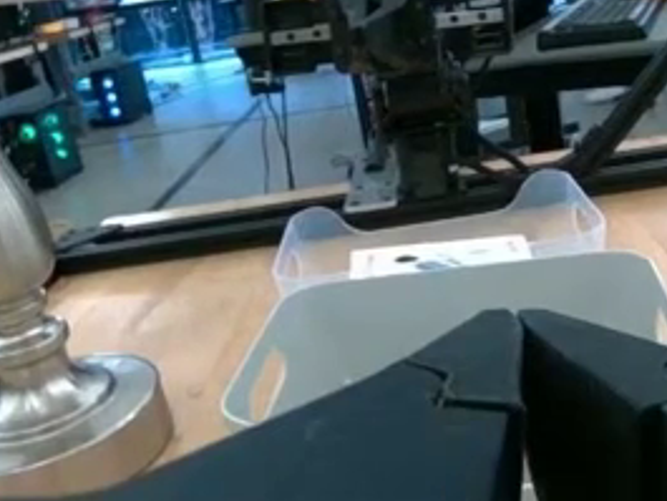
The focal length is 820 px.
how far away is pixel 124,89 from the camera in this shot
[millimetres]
Approximately 4480 mm.
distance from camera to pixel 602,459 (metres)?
Somewhere near 0.070 m.
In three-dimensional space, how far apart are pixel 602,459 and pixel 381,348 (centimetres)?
roughly 37.4 cm
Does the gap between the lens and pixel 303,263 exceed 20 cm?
yes
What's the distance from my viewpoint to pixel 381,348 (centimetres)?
Roughly 44.2 cm.
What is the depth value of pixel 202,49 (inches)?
177.3 in, roughly.
